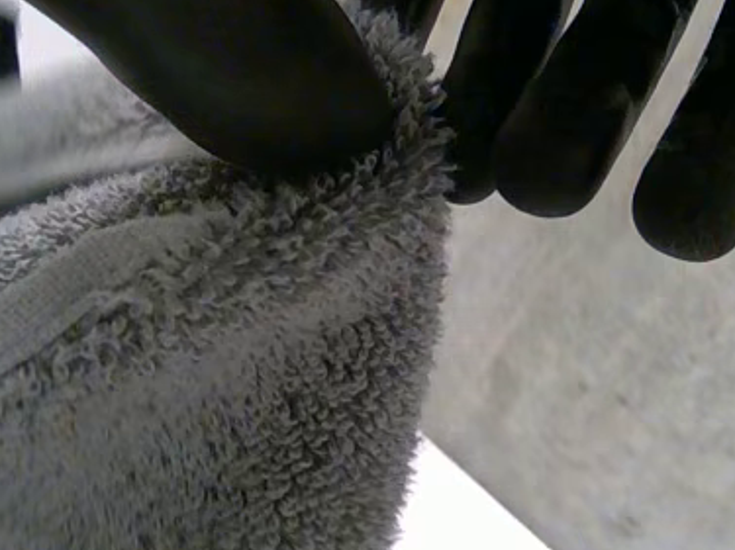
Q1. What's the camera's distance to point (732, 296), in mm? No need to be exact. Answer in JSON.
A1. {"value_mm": 673}

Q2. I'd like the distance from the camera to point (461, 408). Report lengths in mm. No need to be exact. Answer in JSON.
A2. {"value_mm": 815}

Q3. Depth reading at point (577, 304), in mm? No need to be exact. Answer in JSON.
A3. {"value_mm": 747}

